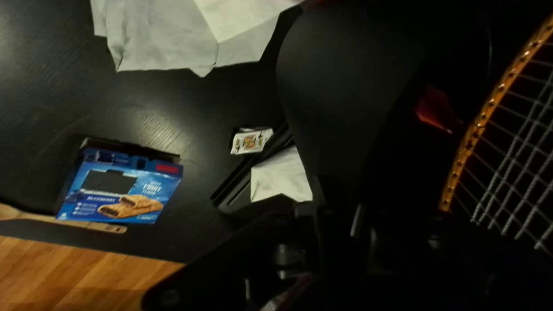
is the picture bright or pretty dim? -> pretty dim
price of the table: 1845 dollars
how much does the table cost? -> 1845 dollars
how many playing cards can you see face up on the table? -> there's one playing card showing.
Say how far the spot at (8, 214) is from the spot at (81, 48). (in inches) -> 13.5
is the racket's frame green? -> no, it's orange
